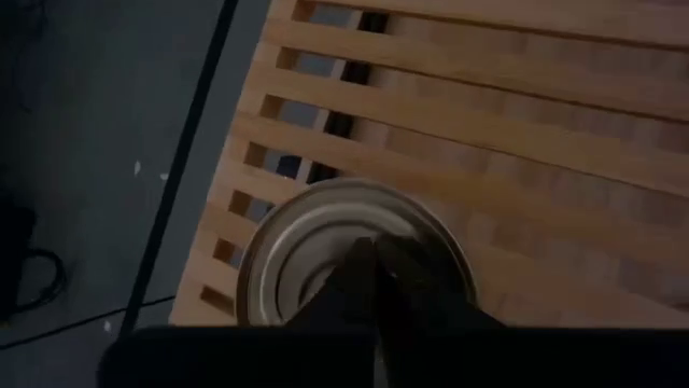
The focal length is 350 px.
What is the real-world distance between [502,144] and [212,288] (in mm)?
157

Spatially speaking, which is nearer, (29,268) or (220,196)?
(220,196)

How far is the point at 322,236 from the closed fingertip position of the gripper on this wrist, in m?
0.022

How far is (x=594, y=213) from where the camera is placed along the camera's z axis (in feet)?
0.431

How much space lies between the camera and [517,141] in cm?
14.3

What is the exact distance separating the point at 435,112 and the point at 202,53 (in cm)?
146.4

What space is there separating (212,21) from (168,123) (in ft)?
1.459

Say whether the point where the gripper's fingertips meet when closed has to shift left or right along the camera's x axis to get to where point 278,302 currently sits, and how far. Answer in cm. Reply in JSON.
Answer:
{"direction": "left", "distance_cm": 3.4}

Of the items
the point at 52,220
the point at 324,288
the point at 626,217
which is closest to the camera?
the point at 324,288

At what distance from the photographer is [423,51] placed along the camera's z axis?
0.159m

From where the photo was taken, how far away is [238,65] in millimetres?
1335

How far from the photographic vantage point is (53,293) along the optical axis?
1451 millimetres

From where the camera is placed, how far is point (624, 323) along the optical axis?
126 mm

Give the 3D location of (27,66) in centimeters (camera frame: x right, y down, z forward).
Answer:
(-157.9, -64.6, 170.7)

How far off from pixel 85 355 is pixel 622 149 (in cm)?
186.2

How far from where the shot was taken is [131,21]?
60.32 inches

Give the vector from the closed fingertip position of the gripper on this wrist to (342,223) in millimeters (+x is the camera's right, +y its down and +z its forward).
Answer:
(-11, -10, 10)

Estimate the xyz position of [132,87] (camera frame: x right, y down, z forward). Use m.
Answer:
(-0.918, -0.468, 1.482)

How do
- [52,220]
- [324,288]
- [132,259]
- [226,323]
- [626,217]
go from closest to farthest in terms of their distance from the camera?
[324,288] → [626,217] → [226,323] → [132,259] → [52,220]

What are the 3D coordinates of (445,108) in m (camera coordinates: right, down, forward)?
(0.043, -0.039, 0.153)

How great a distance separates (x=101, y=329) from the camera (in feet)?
4.582

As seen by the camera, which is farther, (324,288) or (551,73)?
(551,73)

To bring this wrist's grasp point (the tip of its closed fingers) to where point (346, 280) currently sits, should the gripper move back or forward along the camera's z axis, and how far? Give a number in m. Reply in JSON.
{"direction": "back", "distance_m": 0.034}

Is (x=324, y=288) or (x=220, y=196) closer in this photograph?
(x=324, y=288)

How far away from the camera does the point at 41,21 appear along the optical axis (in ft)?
5.684

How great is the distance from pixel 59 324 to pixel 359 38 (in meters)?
1.862
